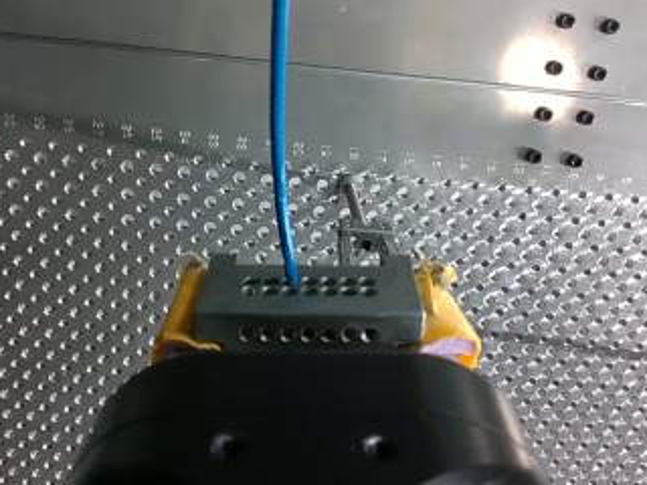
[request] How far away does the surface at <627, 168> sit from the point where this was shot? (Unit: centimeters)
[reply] 46.7 cm
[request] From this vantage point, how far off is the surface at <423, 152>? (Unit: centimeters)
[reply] 45.7 cm
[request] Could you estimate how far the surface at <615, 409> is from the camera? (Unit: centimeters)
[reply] 54.7 cm
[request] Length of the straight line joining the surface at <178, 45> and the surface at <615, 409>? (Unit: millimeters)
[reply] 476 mm
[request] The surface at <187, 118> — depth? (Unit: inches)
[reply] 17.4 in
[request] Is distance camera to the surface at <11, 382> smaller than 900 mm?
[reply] Yes
